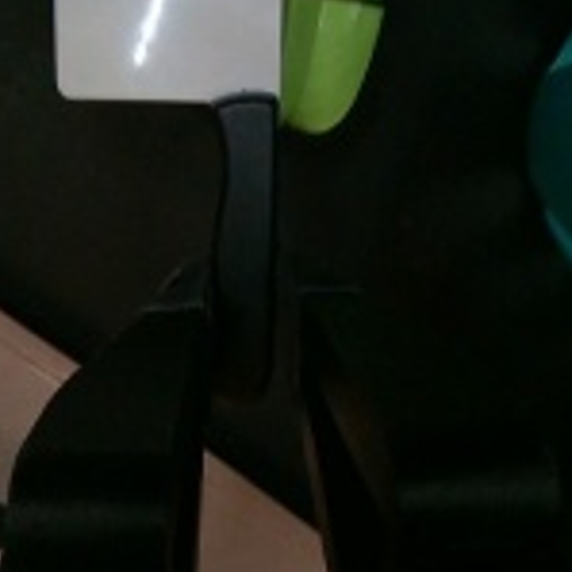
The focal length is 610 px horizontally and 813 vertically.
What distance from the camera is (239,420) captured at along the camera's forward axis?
23.8 cm

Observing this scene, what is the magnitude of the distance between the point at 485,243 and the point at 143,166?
131 millimetres

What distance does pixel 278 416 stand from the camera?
0.240 meters

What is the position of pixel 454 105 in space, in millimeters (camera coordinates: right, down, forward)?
(61, -50, 225)

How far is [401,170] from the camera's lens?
0.226 meters

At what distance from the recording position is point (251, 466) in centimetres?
24.4

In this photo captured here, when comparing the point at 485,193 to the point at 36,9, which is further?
the point at 485,193

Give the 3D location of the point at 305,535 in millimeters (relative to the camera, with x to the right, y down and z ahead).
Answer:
(7, 75, 253)

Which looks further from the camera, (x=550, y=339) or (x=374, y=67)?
(x=550, y=339)

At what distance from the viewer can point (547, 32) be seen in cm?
22.5

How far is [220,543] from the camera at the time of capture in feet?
0.813

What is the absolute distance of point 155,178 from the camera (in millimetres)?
207

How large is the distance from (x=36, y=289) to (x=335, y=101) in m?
0.116

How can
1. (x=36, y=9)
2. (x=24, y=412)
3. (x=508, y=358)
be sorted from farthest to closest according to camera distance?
(x=508, y=358) > (x=24, y=412) > (x=36, y=9)

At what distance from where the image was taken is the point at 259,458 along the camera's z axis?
24.3 centimetres

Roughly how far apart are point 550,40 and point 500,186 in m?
0.043

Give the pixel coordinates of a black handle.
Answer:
(251, 201)
